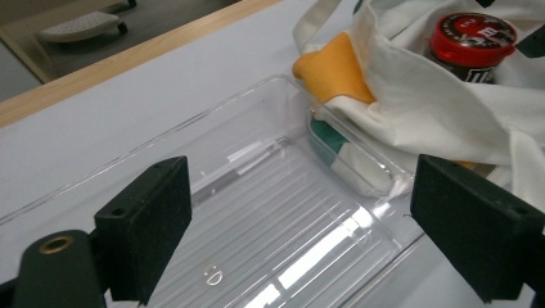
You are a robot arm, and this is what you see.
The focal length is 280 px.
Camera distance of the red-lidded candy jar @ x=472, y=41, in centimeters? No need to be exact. Depth: 24 cm.
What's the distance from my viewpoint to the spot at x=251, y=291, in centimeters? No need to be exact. It's about 20 cm away.
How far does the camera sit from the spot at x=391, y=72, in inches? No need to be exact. About 8 in.
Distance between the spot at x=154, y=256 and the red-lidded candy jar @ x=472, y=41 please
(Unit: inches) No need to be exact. Just about 11 in.
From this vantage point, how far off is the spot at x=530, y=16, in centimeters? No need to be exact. I'd say 30 cm.
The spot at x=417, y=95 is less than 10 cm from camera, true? Nope.
